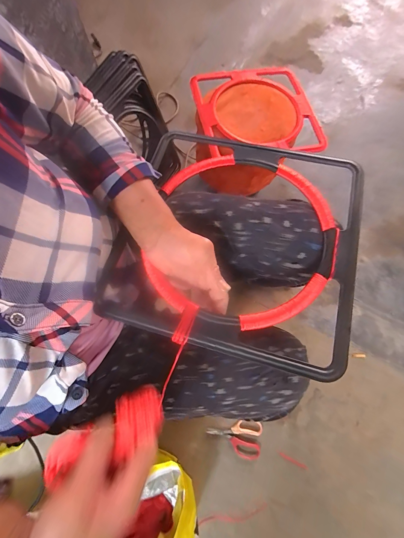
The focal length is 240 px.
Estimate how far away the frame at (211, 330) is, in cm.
34.4
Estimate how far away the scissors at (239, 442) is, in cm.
65.4
